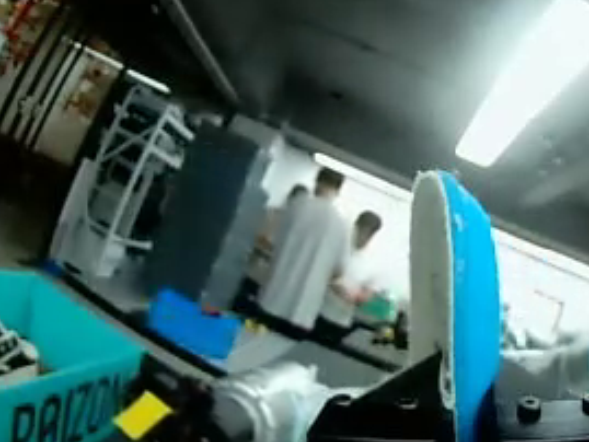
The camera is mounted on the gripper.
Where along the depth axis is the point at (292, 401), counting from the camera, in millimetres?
493
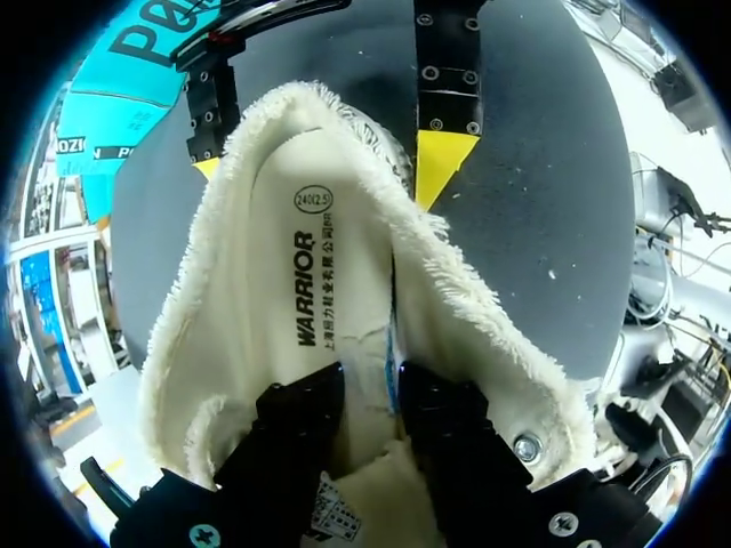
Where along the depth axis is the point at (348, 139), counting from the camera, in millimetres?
82
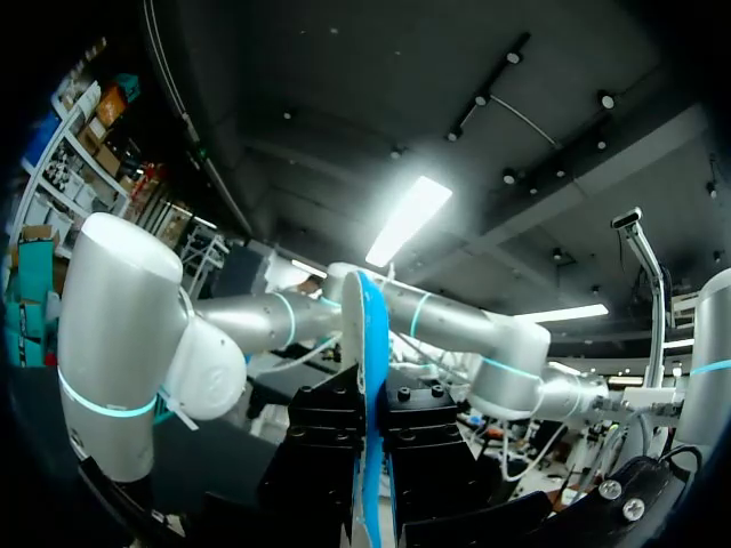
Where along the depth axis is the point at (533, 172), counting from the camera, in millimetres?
1895
